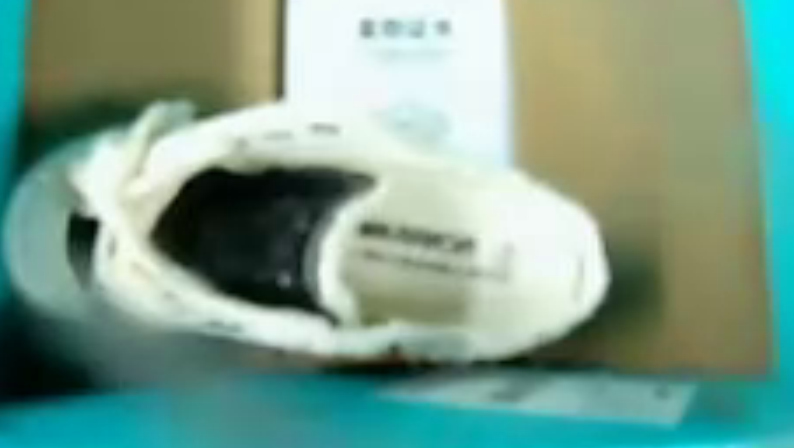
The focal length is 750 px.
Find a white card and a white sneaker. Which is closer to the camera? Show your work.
White card: pixel (400, 50), depth ≈ 34.5 cm
White sneaker: pixel (274, 225), depth ≈ 27.2 cm
Comparison: 27.2 < 34.5
Closer to the camera: white sneaker
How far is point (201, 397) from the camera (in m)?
0.292
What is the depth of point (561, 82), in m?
0.345
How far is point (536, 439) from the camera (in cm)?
20.9
